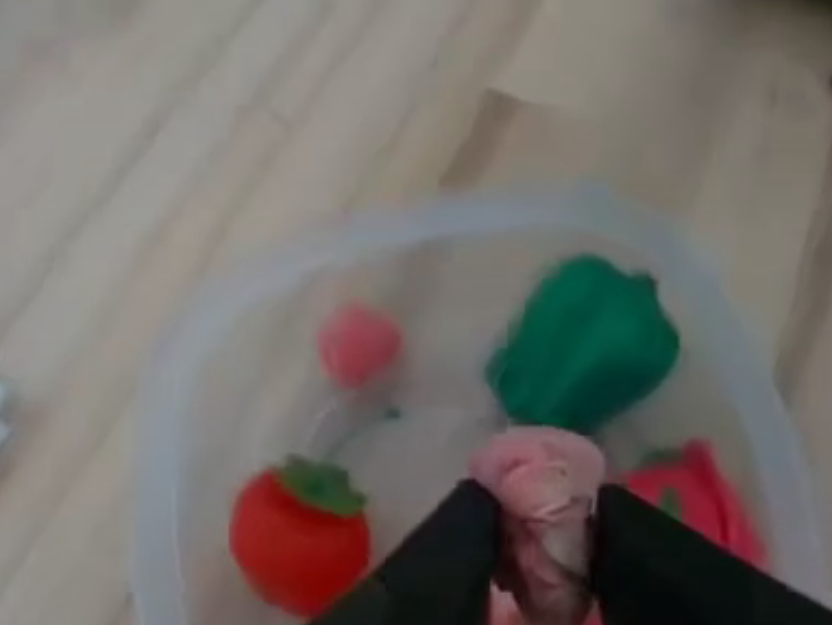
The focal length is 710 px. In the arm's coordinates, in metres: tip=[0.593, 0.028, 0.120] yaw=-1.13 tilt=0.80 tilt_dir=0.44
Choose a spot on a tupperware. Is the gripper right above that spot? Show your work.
Tupperware: pixel (179, 414)
Going straight down, the gripper lands at: (542, 521)
Error right in the picture ≈ -0.111 m
Error up in the picture ≈ 0.068 m
Picture right, in the arm's axes = (cos(yaw), sin(yaw)) = (cos(-1.13), sin(-1.13)) = (0.427, -0.904)
Picture up, in the arm's axes = (-sin(yaw), cos(yaw)) = (0.904, 0.427)
Move = error right * picture right + error up * picture up = -0.111 * (0.427, -0.904) + 0.068 * (0.904, 0.427) = (0.014, 0.129) m
Goal = tip + move = (0.593, 0.028) + (0.014, 0.129) = (0.607, 0.157) m
Length of the move = sqrt(0.014^2 + 0.129^2) = 0.130 m
Lined up (within 0.02 m)? 0.130 >= 0.02, so no
